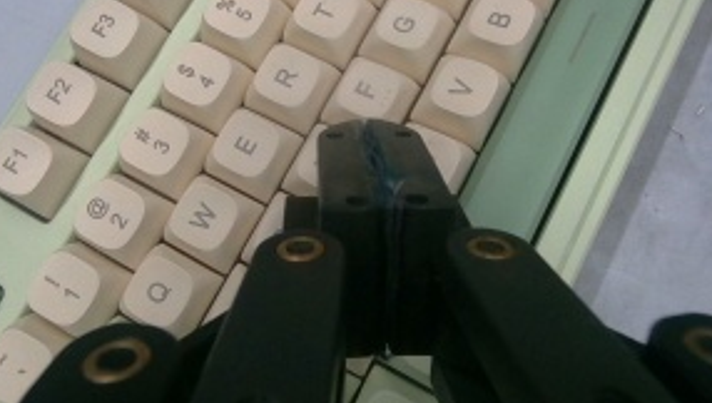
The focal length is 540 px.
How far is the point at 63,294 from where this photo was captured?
0.12m

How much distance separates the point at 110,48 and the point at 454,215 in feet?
0.31

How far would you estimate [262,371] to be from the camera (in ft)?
0.18

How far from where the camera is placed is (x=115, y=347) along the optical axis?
0.06 metres

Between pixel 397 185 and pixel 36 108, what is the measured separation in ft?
0.30

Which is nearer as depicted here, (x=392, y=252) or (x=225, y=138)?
(x=392, y=252)

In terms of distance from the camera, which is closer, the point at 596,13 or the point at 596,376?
the point at 596,376

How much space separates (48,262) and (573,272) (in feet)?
0.38

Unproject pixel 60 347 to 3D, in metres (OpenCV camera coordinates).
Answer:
(-0.064, 0.032, 0.115)

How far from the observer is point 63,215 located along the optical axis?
127 millimetres

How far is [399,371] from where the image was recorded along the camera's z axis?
4.32 inches

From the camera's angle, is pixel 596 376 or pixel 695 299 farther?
pixel 695 299

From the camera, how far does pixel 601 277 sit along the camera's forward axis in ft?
0.44

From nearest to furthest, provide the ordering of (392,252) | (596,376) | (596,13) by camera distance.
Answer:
(596,376)
(392,252)
(596,13)

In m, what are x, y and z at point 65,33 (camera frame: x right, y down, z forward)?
(-0.073, -0.042, 0.132)

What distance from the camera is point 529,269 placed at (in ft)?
0.24

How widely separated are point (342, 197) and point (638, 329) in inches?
3.45

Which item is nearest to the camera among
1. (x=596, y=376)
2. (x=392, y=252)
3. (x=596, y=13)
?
(x=596, y=376)

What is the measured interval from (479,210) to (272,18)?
6.6 cm

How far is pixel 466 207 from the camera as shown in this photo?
115 millimetres

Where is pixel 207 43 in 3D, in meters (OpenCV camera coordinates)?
(-0.036, -0.039, 0.131)

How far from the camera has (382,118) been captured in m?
0.12

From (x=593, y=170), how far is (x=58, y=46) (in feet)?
0.43
